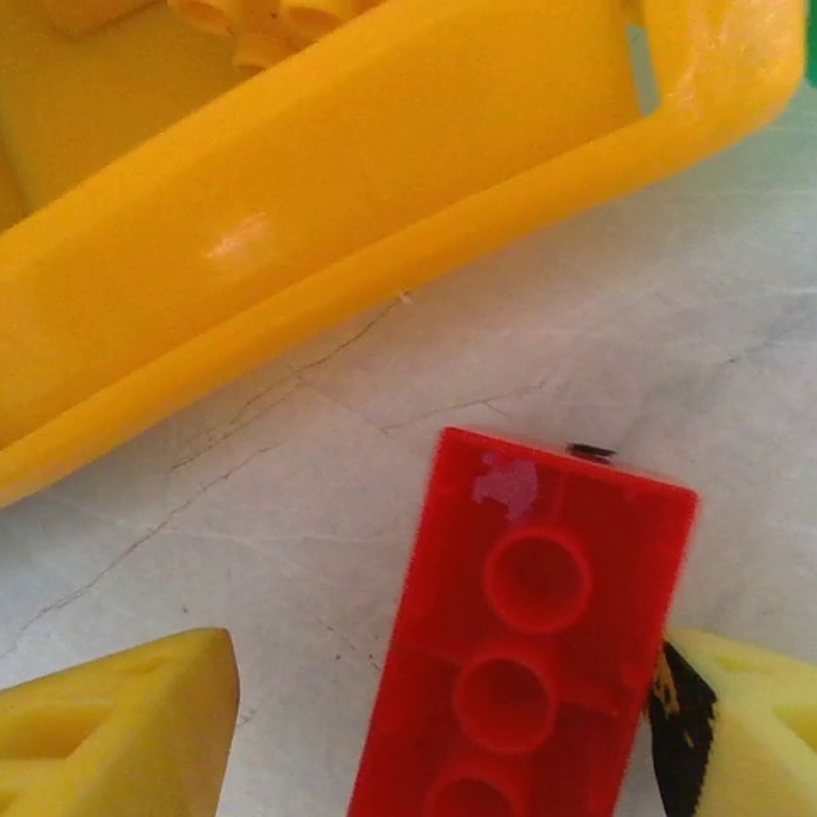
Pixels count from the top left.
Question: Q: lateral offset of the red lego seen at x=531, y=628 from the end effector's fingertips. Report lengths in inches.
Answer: 0.4 inches right

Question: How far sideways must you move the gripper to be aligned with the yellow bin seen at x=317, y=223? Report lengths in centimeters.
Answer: 1.3 centimeters left

